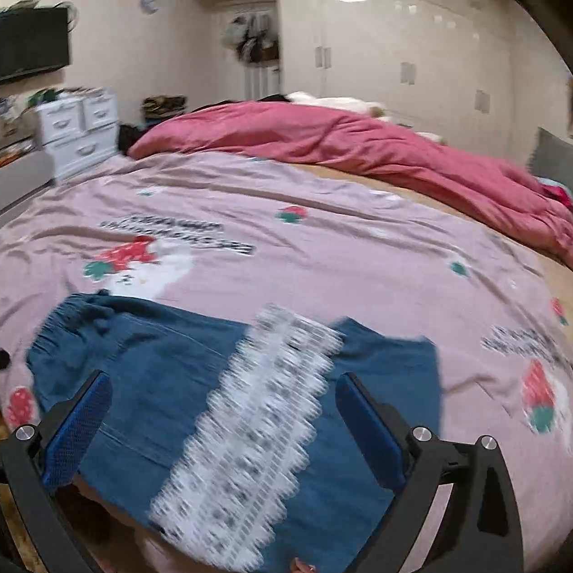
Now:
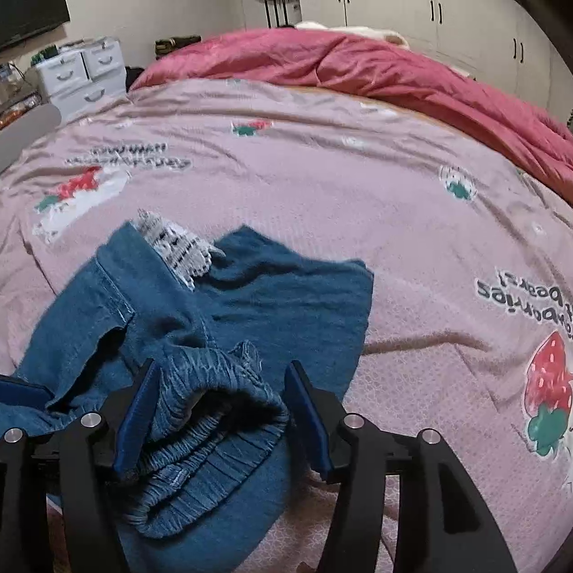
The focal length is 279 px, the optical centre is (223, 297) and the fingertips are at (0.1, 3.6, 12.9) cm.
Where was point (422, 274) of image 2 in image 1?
[450, 339]
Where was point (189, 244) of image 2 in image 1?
[321, 330]
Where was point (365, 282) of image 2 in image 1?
[432, 349]
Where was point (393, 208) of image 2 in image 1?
[421, 290]
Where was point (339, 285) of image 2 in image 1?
[419, 352]
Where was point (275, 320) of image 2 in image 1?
[389, 380]
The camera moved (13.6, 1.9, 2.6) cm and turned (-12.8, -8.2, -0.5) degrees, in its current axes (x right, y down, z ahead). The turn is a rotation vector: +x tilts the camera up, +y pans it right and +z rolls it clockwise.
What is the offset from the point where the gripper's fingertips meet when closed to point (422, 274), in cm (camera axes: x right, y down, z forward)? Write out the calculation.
Same point in image 1: (450, 339)
Lens distortion: too large to triangulate
Estimated depth ≈ 17.7 cm
Right of the camera ≈ 15.6 cm
Down from the camera ≈ -1.9 cm
Offset = (right, down, depth) - fingertips = (15.6, -1.9, 17.7) - (0.1, 3.6, 12.9) = (15.5, -5.5, 4.8) cm
Between the fingers? no
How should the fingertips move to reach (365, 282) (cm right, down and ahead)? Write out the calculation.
Same point in image 1: (432, 349)
Lens distortion: too large to triangulate
Estimated depth ≈ 14.5 cm
Right of the camera ≈ 8.2 cm
Down from the camera ≈ -0.9 cm
Offset = (right, down, depth) - fingertips = (8.2, -0.9, 14.5) - (0.1, 3.6, 12.9) = (8.1, -4.5, 1.6) cm
Between the fingers? no
